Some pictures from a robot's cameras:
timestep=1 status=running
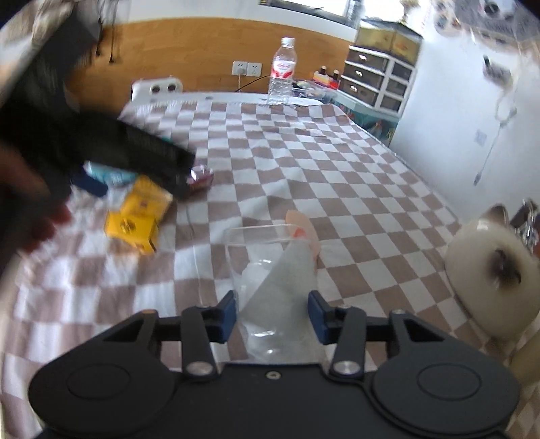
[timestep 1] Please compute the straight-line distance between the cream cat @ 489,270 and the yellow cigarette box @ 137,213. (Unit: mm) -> 382 mm.
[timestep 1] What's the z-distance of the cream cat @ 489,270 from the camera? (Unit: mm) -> 207 mm.
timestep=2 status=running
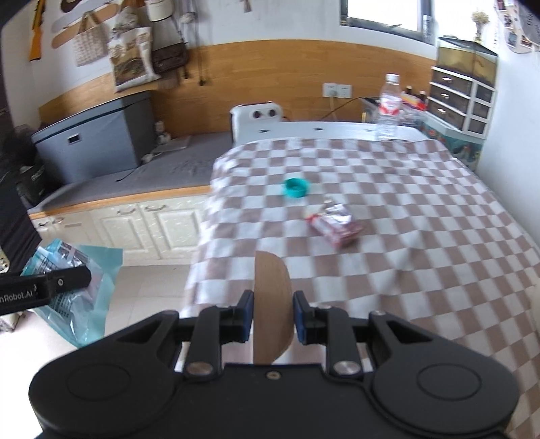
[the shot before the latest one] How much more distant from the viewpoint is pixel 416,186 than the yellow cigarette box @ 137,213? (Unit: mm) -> 226 mm.
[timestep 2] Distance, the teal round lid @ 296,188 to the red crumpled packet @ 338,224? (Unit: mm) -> 146 mm.
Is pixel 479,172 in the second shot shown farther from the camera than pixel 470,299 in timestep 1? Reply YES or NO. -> YES.
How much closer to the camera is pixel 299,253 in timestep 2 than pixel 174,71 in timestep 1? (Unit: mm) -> 720 mm.
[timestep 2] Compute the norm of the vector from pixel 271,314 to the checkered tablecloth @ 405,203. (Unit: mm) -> 419 mm.
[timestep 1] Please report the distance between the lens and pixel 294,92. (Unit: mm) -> 1089 mm.
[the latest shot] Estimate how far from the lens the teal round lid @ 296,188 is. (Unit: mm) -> 481 mm.
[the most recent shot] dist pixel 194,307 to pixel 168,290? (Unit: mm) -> 1029 mm.
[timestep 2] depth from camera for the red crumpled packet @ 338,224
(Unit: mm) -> 367 mm.
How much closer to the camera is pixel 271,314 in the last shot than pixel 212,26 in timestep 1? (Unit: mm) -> 839 mm.
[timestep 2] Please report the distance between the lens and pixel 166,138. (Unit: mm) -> 1308 mm.
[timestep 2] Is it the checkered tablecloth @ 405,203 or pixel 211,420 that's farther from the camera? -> The checkered tablecloth @ 405,203.
